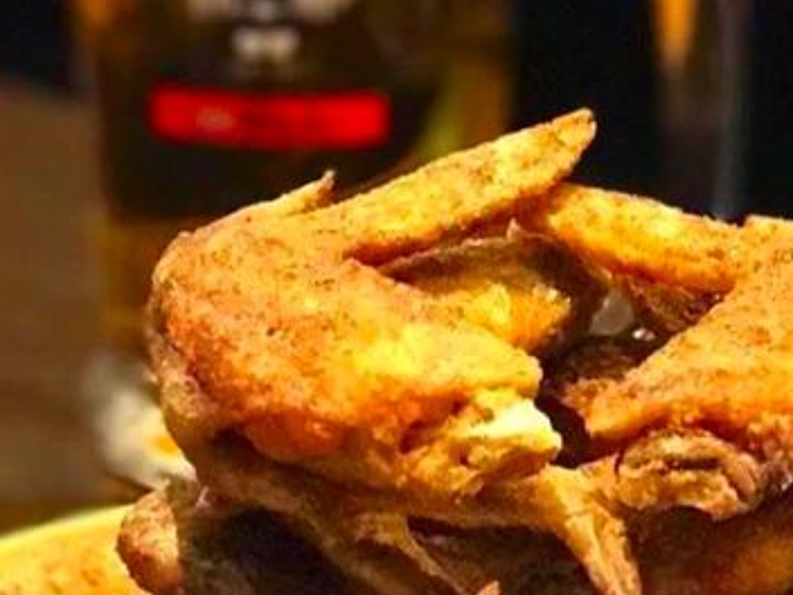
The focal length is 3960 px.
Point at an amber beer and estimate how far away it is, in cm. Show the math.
Position in the image: (289, 100)
Edges: (100, 136), (505, 5)
Size in the image = √((505 - 100)² + (136 - 5)²) = 426 px
Physical size ≈ 7.6 cm
Depth = focal length × physical size / size in the image = 3960 × 7.6 / 426 = 70.6 cm
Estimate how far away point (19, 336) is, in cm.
77.9
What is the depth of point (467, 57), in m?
0.716
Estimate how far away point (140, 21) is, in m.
0.705
